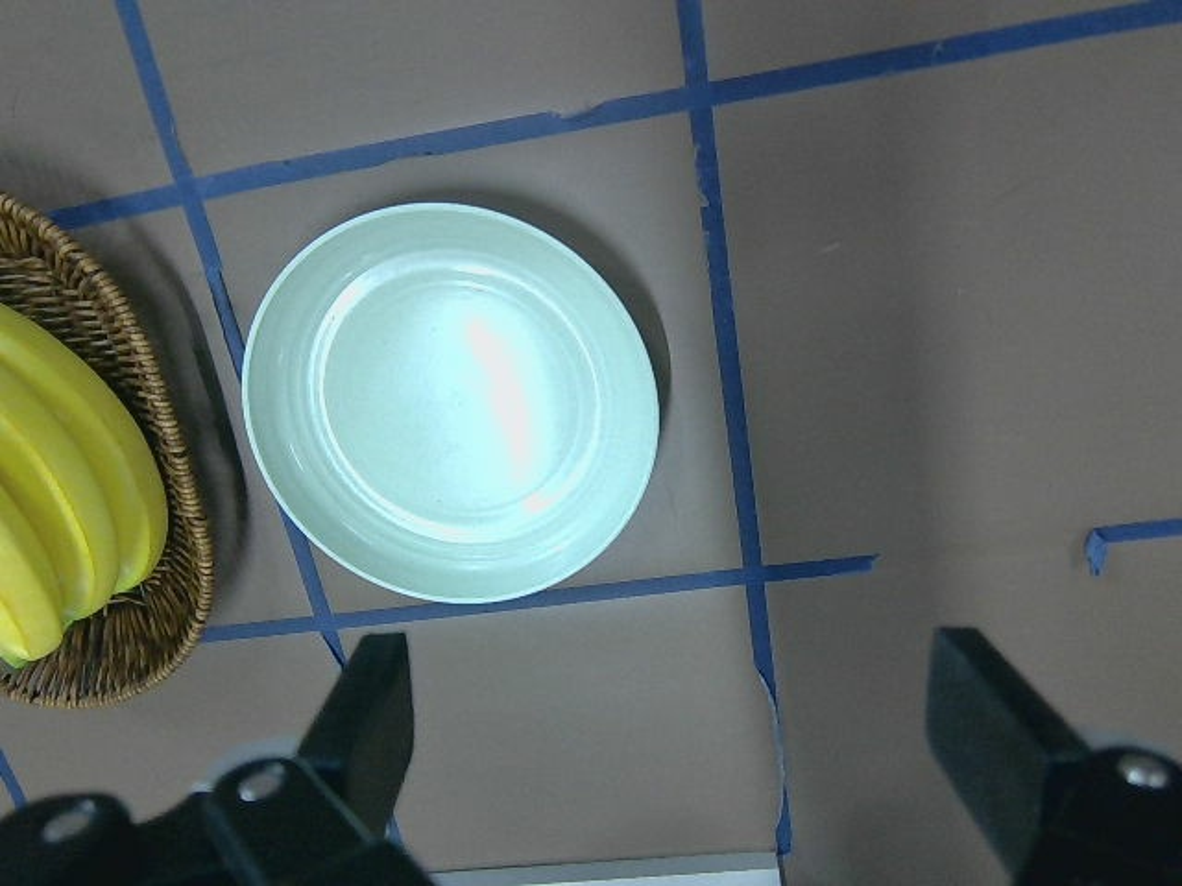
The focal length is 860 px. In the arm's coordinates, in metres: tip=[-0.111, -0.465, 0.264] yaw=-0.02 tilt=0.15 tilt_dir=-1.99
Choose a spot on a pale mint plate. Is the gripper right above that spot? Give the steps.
Pale mint plate: pixel (449, 392)
Where the gripper would land: (674, 332)
Gap right in the picture ≈ -0.107 m
Gap up in the picture ≈ -0.028 m
Picture right, in the arm's axes = (cos(yaw), sin(yaw)) = (cos(-0.02), sin(-0.02)) = (1.000, -0.020)
Picture up, in the arm's axes = (-sin(yaw), cos(yaw)) = (0.020, 1.000)
Move = gap right * picture right + gap up * picture up = -0.107 * (1.000, -0.020) + (-0.028) * (0.020, 1.000) = (-0.108, -0.026) m
Target = tip + move = (-0.111, -0.465) + (-0.108, -0.026) = (-0.219, -0.491) m
Length of the move = sqrt((-0.108)^2 + (-0.026)^2) = 0.111 m
Lined up (within 0.02 m)? 0.111 >= 0.02, so no
